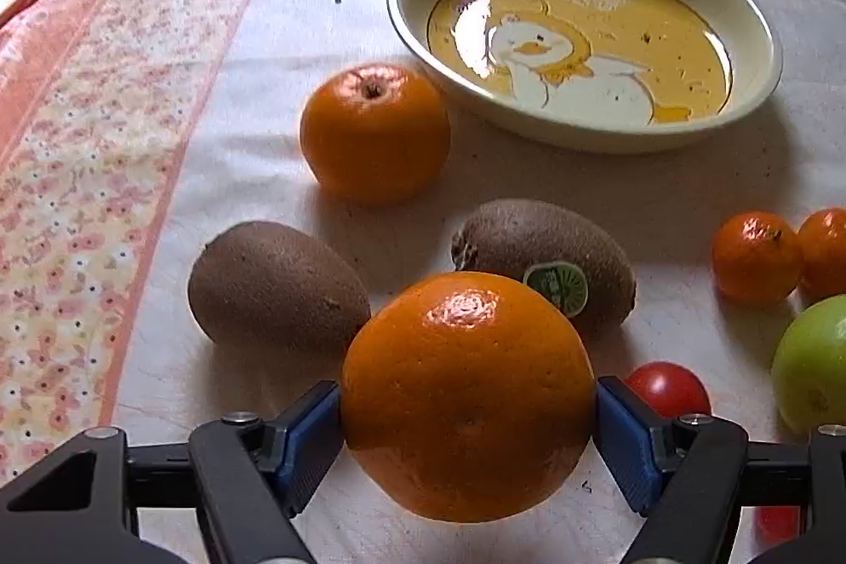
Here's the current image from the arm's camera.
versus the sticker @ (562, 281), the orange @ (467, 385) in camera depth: closer
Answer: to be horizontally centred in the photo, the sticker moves left.
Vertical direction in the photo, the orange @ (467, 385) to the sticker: up.
